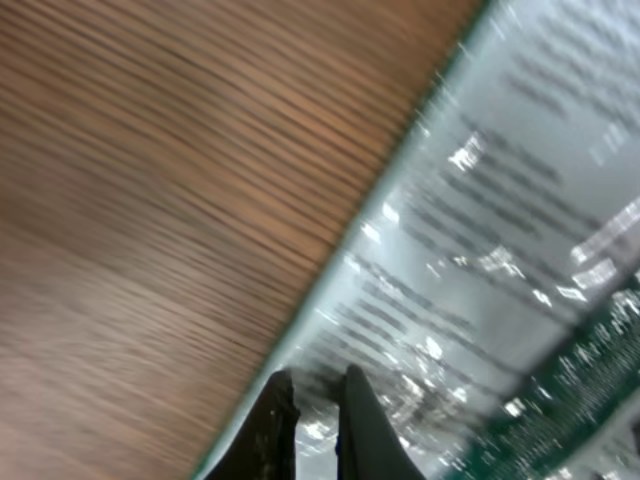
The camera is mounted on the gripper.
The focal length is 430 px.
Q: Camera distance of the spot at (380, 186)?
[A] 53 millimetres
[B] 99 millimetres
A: [B]
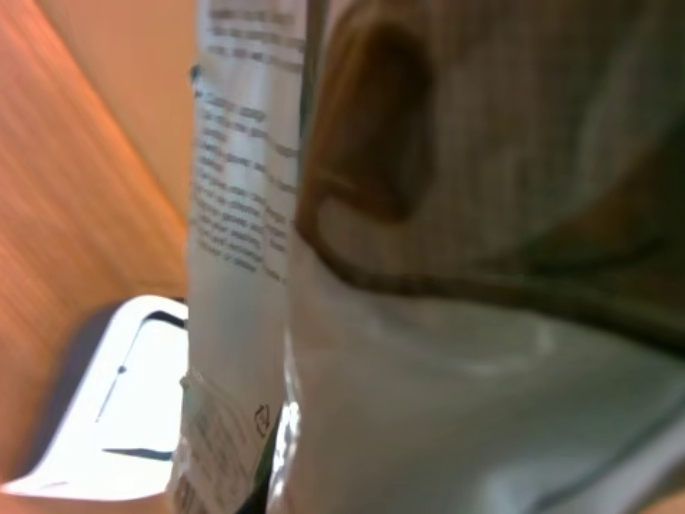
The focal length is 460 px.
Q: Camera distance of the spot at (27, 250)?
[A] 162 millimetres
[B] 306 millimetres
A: [B]
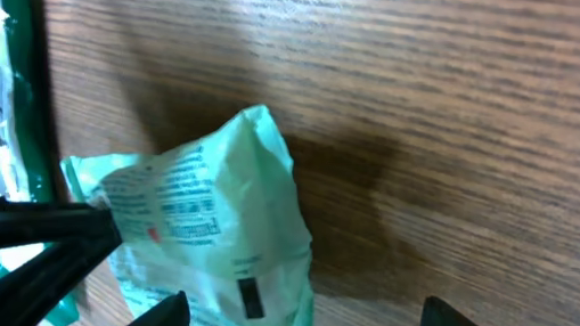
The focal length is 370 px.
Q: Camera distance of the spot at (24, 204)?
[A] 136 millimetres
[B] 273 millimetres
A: [A]
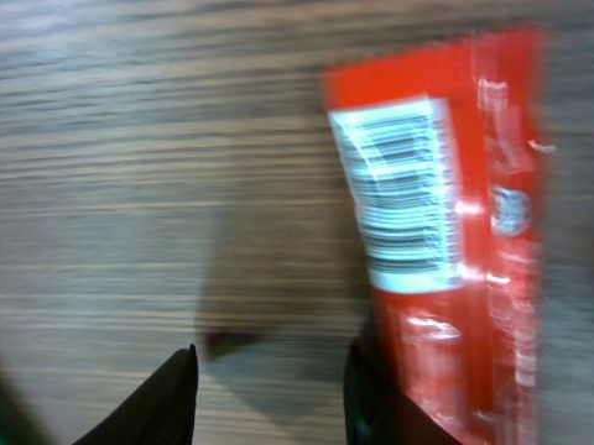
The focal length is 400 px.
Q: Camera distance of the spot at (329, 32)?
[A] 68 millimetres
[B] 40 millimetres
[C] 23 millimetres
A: [A]
